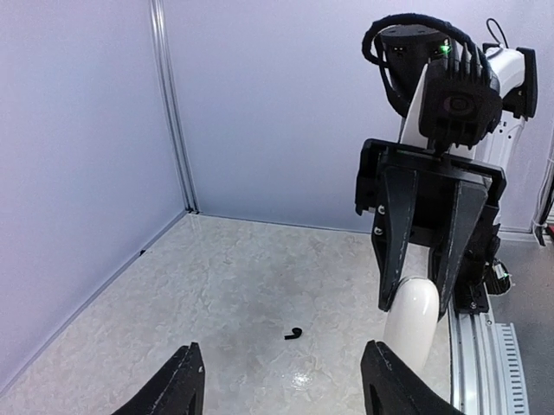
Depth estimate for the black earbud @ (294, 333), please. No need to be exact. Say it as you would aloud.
four hundred seventy-eight millimetres
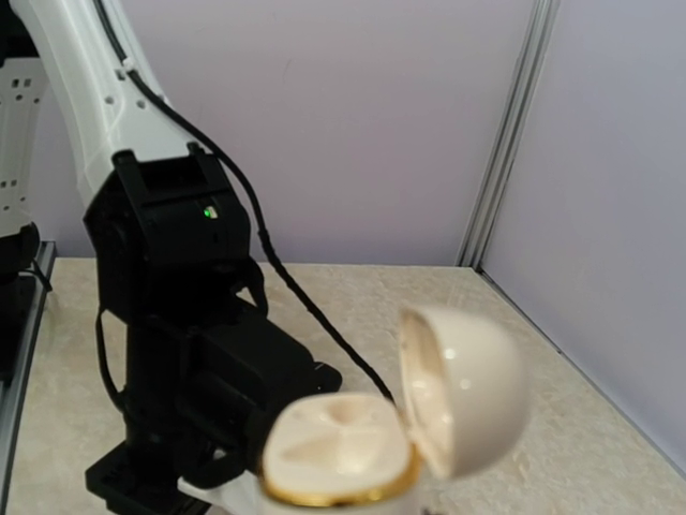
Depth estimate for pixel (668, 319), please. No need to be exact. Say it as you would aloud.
six hundred forty-four millimetres
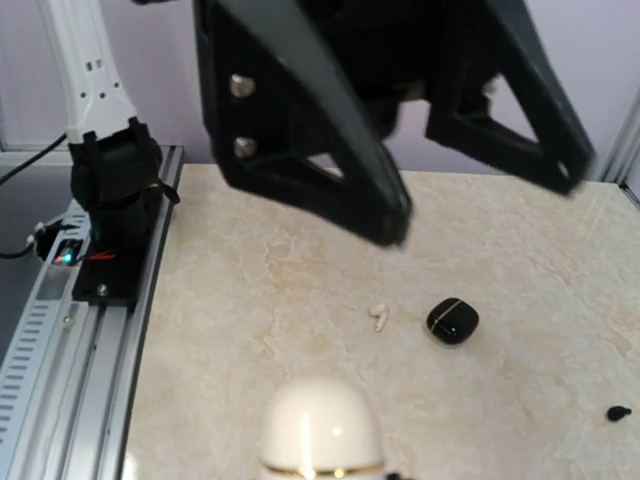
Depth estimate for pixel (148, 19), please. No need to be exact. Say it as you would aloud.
six hundred twenty-two millimetres
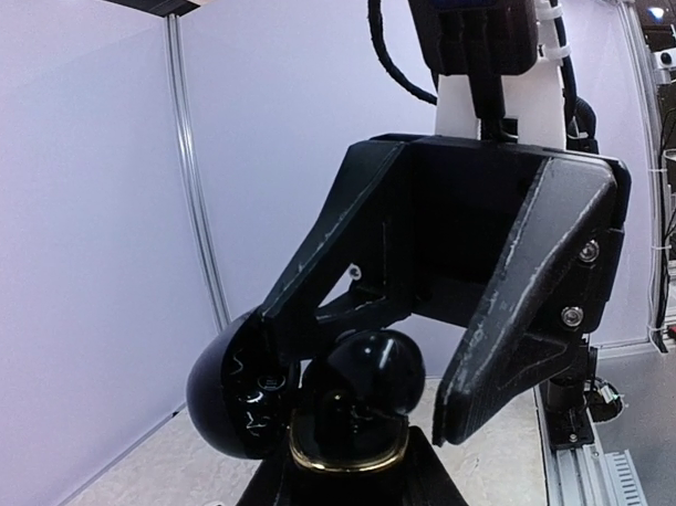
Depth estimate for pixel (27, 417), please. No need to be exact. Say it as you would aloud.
four hundred sixty millimetres
